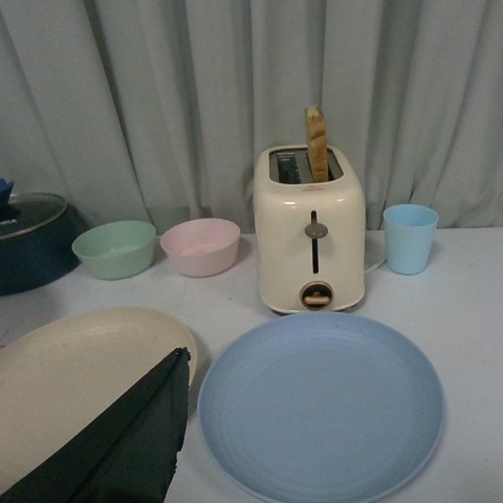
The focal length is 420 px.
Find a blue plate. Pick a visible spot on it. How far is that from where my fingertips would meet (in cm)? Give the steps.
Where the fingertips would meet: at (341, 350), depth ≈ 10.0 cm
Blue plate: at (319, 403), depth ≈ 40.1 cm
Ahead = object depth - fingertip depth = 40.1 - 10.0 = 30.1 cm
Right of the fingertips ≈ 0.2 cm
Down from the fingertips ≈ 11.9 cm
Straight-line distance = sqrt(ahead^2 + right^2 + down^2) = sqrt(30.1^2 + 0.2^2 + 11.9^2) = 32.4 cm
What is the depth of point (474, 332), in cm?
49.2
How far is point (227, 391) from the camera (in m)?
0.409
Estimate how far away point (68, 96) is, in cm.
56.5
